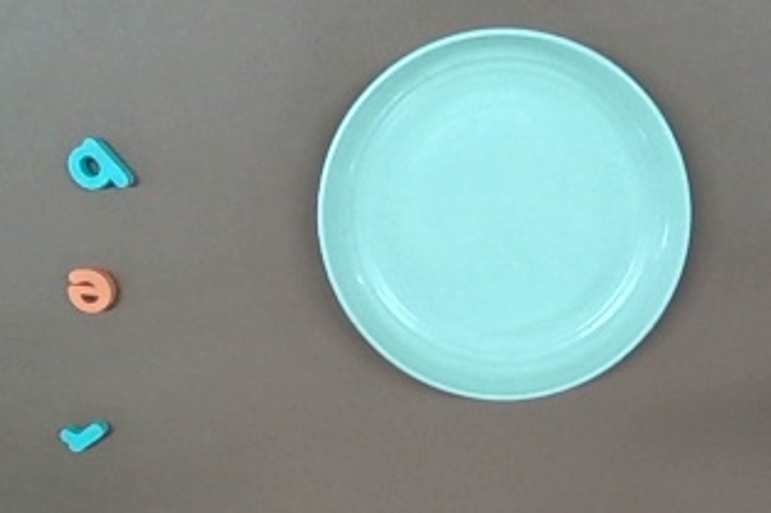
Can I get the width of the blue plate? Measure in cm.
19.7 centimeters
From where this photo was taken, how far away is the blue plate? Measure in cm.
52.4 centimeters
